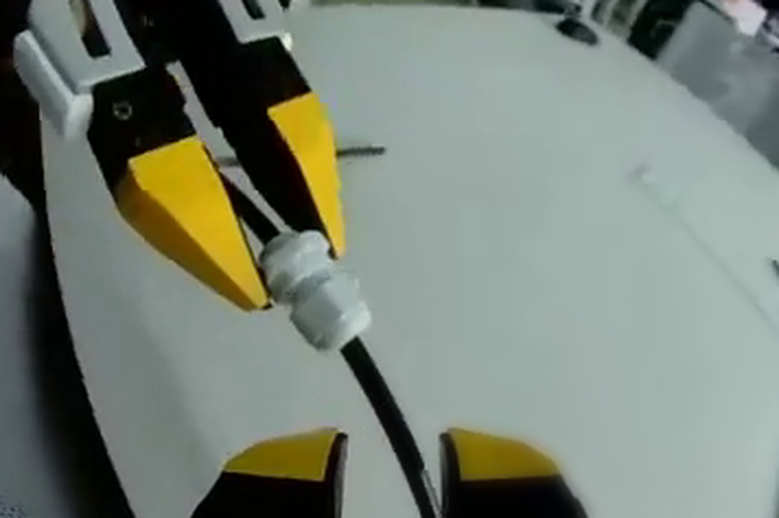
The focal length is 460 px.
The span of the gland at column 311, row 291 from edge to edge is 16 mm.
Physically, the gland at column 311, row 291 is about 30 mm in length.
